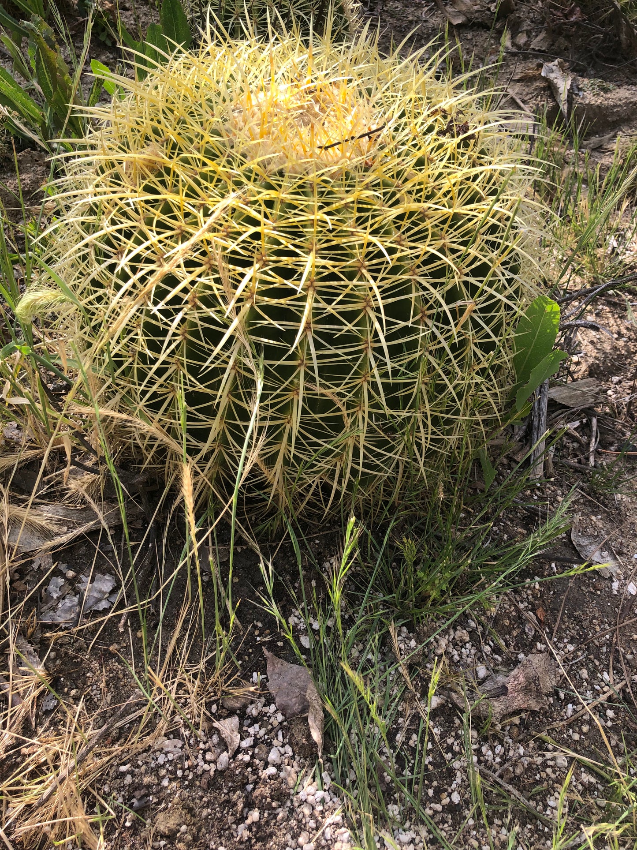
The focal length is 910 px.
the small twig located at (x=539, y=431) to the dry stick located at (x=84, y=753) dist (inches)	15
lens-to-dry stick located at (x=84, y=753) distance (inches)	20
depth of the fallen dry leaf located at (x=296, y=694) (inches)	21
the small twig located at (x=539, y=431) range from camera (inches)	27
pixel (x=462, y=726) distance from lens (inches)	22
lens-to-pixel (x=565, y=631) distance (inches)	24
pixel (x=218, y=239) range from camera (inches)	19
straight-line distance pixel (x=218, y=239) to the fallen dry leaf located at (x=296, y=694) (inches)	11
